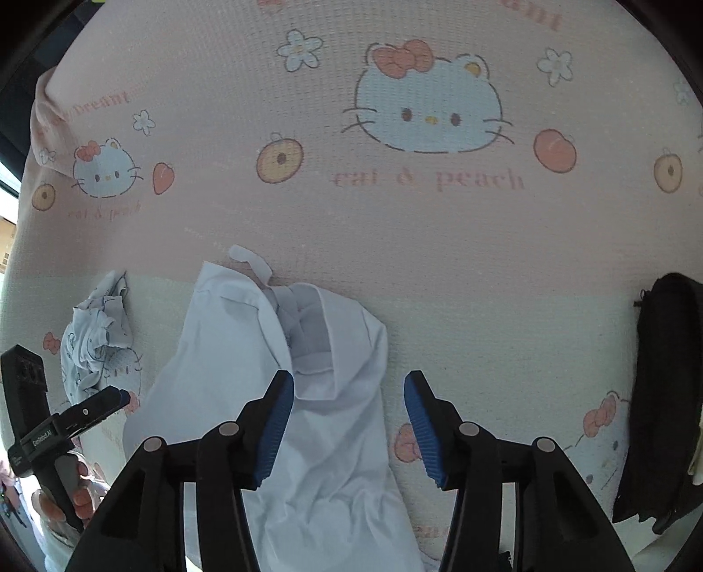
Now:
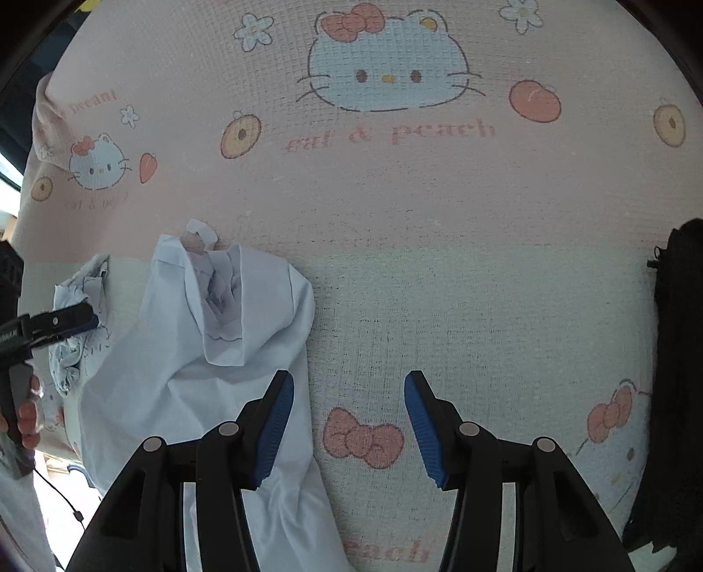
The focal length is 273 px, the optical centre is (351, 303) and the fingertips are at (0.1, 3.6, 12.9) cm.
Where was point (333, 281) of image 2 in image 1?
[398, 322]
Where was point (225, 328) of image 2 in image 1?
[298, 362]
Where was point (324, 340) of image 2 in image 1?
[394, 371]
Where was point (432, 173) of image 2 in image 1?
[473, 224]
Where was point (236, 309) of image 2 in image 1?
[309, 344]
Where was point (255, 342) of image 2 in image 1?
[344, 378]
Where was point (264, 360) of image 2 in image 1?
[351, 393]
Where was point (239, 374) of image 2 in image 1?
[328, 407]
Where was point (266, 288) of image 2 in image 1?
[347, 330]
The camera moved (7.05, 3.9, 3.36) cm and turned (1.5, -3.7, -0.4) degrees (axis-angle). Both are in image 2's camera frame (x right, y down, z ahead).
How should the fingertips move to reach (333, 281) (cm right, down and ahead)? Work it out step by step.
Same point in image 1: (398, 322)
Lens distortion: small
Without the rotation = (398, 322) rotated by (-1.5, 3.7, 0.4) degrees = (416, 330)
Shift in x = 416 - 333 = 83 px
Pixels from centre = 416 - 351 = 65 px
Depth = (focal length · move right - pixels from centre · move ahead) / shift = (273 · 7.05 - 65 · 3.36) / 83 = (1924.65 - 218.4) / 83 = 1706.25 / 83 = 20.6 cm
Right of the camera = (x - centre x) · depth / focal length = (333 - 351) · 20.6 / 273 = -1.4 cm
Down from the camera = (y - centre y) · depth / focal length = (281 - 303) · 20.6 / 273 = -1.7 cm
Offset = (right, down, depth) - fingertips = (-1.4, -1.7, 20.6) - (0.1, 3.6, 12.9) = (-1.5, -5.3, 7.7) cm
Between the fingers? no
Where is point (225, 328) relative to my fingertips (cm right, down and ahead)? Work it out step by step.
Same point in image 1: (298, 362)
Lens distortion: too large to triangulate
Estimated depth ≈ 20.1 cm
Right of the camera ≈ -10.1 cm
Down from the camera ≈ 2.0 cm
Offset = (right, down, depth) - fingertips = (-10.1, 2.0, 20.1) - (0.1, 3.6, 12.9) = (-10.2, -1.6, 7.2) cm
Between the fingers? no
